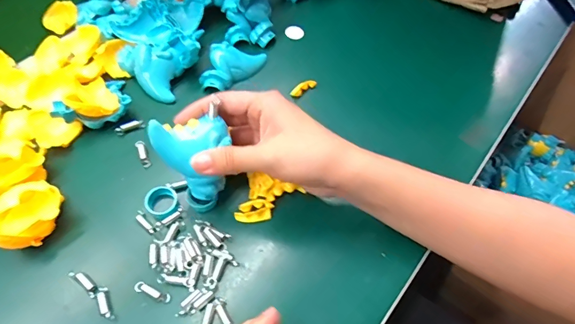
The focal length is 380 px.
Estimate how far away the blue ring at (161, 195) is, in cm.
33.3
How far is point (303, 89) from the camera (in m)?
0.400
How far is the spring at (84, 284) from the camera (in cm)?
29.4
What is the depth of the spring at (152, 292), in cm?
29.5
